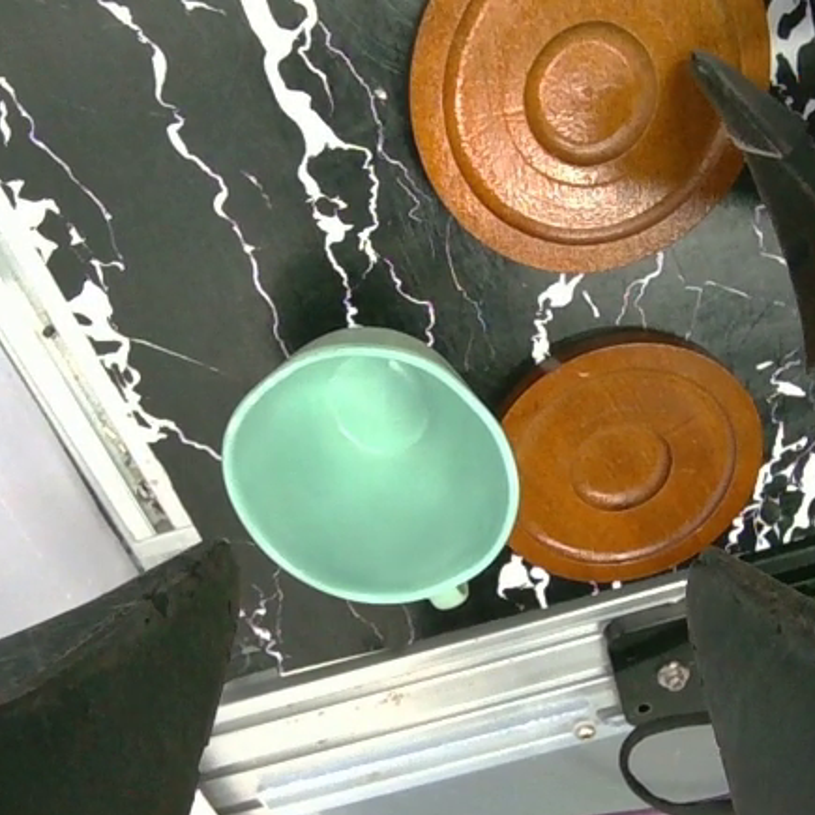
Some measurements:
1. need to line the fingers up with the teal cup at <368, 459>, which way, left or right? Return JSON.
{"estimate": "left"}
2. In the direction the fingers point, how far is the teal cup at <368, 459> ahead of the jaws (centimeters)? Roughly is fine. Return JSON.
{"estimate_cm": 11}
